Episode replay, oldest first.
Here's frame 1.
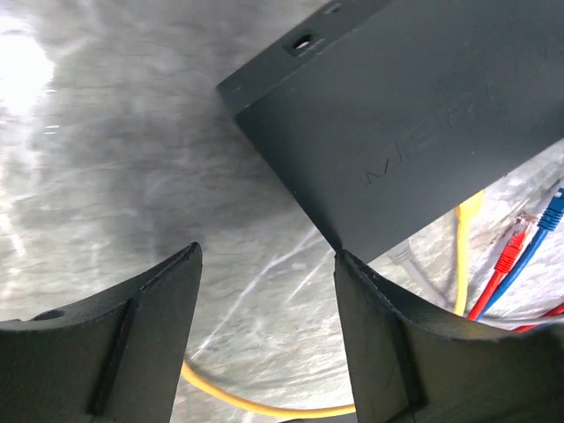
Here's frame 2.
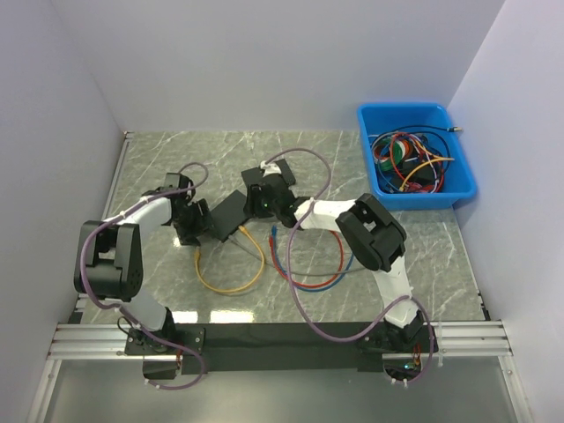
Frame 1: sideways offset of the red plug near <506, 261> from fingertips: Right by 6 in.
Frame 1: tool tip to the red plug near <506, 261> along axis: 2 in.
